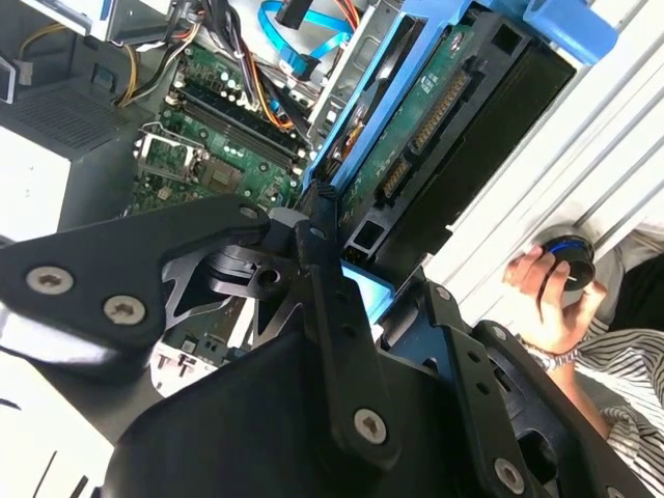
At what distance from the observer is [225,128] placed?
0.443 m

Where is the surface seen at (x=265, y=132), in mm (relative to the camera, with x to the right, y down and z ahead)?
(-69, -122, 436)

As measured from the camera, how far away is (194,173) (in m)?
0.478

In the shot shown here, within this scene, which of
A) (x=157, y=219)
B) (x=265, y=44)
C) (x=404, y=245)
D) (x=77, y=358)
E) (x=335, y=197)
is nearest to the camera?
(x=77, y=358)

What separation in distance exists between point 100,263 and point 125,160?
422mm

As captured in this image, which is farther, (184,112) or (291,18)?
(184,112)

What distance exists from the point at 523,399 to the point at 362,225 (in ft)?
0.204

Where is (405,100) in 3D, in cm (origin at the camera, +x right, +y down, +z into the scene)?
(2.3, -4.5, 12.5)

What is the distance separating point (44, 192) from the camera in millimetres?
350

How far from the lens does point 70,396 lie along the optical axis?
6.0cm

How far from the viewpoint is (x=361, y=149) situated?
0.141 m

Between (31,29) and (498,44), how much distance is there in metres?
0.413

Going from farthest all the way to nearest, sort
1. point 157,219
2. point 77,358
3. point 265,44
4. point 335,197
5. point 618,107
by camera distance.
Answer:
point 618,107
point 265,44
point 335,197
point 157,219
point 77,358

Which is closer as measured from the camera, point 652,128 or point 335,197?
point 335,197

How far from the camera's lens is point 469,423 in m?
0.074

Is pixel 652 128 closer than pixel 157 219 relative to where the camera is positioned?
No

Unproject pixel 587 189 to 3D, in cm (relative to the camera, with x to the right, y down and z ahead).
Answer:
(29.4, -6.6, 46.5)

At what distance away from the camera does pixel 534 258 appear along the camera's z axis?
48.2 cm

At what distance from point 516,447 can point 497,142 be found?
7.1 cm

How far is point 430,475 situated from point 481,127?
0.080 metres

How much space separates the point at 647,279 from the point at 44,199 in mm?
912

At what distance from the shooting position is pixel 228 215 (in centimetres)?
10.3

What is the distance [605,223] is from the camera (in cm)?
48.4
